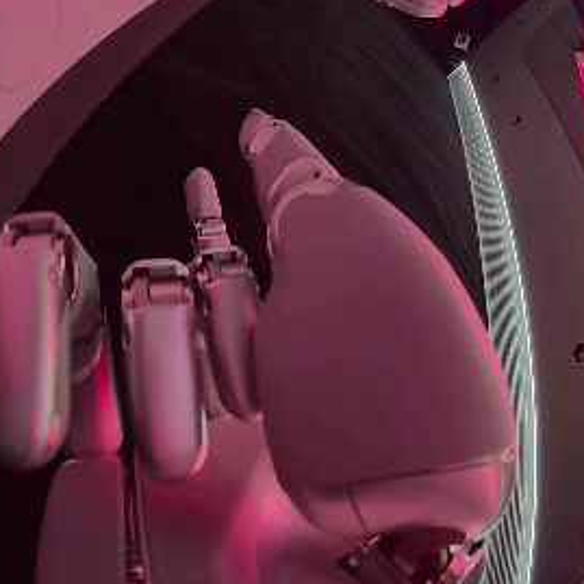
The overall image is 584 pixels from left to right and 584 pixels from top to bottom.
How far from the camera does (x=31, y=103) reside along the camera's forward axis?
0.147m

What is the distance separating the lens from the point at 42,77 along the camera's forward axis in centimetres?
14.5

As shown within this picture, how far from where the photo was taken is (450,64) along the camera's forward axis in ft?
6.375

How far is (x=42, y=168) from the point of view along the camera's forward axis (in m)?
0.223

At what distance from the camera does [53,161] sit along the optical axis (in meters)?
0.239

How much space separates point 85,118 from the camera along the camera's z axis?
26.5 cm

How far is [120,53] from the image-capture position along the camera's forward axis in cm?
25.5

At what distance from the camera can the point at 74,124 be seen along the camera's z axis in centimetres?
24.7
